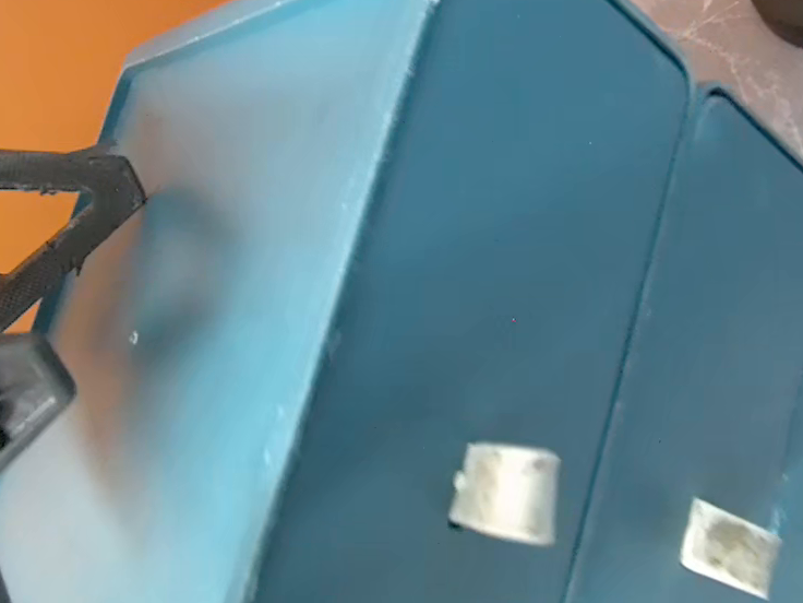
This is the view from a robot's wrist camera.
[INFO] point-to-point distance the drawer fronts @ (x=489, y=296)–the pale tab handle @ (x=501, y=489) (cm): 3
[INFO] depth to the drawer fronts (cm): 13
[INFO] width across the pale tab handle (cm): 2
